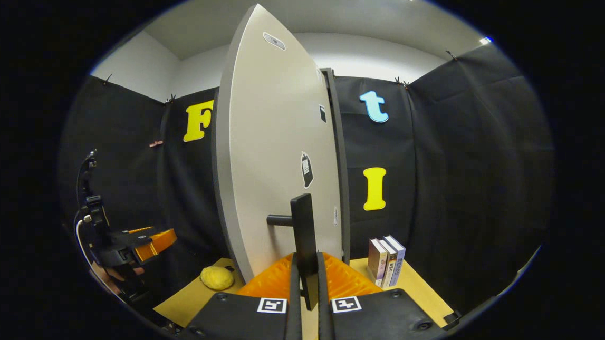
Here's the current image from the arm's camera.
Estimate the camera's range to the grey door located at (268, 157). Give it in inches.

The camera is 5.8in from the grey door located at (268, 157).

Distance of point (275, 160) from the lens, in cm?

It's 15.9cm away.

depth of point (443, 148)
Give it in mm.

The depth is 700mm.

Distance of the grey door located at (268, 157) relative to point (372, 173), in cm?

~89.6cm

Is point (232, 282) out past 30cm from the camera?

yes

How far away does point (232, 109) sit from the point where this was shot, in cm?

Its depth is about 11.0cm.

